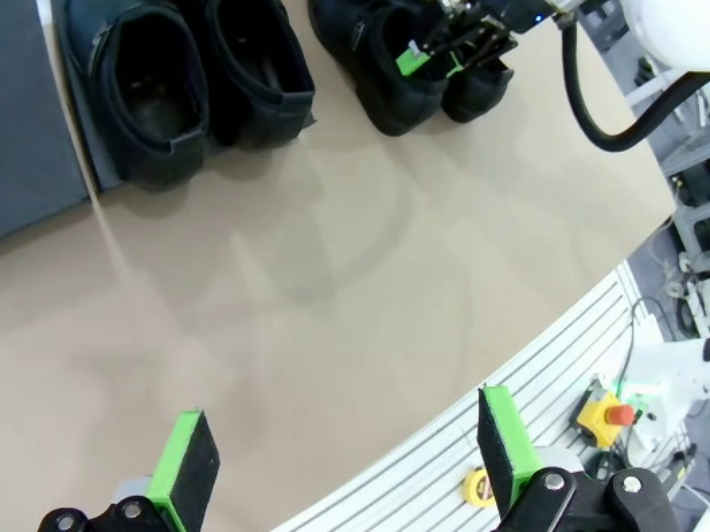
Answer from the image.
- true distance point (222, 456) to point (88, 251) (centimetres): 23.0
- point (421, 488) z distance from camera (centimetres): 63.9
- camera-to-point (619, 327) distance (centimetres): 86.3
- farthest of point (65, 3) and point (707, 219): point (707, 219)
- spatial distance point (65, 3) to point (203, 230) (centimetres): 26.0
